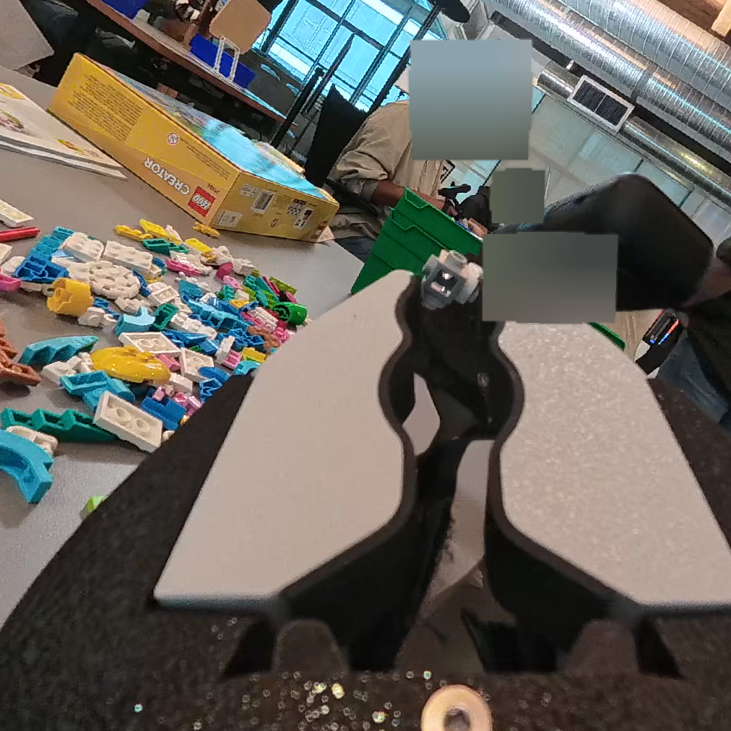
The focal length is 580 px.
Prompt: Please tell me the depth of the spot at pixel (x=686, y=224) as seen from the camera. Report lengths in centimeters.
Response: 15.8

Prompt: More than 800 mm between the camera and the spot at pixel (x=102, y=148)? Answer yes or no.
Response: no

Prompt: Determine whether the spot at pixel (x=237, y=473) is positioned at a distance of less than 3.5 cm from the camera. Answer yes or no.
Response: no

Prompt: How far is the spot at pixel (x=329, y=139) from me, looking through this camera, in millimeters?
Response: 2281

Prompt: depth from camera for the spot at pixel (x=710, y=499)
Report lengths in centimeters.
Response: 7.1

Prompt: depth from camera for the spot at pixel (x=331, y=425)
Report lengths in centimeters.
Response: 8.8

